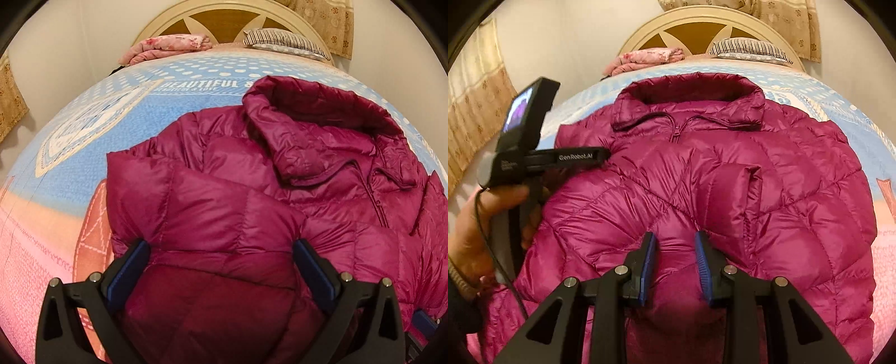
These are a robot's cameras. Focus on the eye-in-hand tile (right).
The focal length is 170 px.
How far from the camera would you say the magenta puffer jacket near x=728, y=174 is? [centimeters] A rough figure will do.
It's roughly 11 centimeters from the lens.
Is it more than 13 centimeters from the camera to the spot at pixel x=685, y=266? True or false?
false
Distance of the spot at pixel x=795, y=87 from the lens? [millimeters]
Depth: 363 millimeters.
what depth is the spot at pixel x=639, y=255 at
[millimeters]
I'd say 87 millimeters.
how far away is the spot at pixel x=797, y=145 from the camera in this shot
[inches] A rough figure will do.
Looks like 5 inches.
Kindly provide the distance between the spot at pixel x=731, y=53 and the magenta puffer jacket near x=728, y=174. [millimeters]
They're about 1222 millimeters apart.
